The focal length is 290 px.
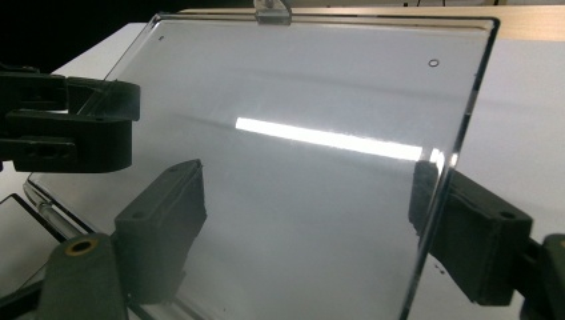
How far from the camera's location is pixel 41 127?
3.53 inches

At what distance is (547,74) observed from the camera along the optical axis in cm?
17.3

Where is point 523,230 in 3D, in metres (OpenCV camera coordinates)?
(0.051, 0.015, 0.060)

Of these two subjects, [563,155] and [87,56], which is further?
[87,56]

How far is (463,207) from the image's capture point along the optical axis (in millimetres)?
71

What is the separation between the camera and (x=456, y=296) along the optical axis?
110 mm

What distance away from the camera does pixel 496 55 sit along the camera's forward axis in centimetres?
19.6

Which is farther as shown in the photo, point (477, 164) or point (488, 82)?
point (488, 82)

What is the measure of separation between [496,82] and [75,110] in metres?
0.254

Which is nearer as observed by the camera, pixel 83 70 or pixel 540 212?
pixel 540 212

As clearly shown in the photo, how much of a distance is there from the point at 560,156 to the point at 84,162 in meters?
0.201

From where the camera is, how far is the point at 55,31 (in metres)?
0.670

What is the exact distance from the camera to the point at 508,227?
6.1 centimetres

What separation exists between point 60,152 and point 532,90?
232mm

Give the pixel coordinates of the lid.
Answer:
(300, 87)

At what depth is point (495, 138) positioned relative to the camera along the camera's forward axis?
0.153 meters

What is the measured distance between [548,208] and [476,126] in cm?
5.5

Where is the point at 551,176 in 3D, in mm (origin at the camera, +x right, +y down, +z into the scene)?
(123, 8, 132)
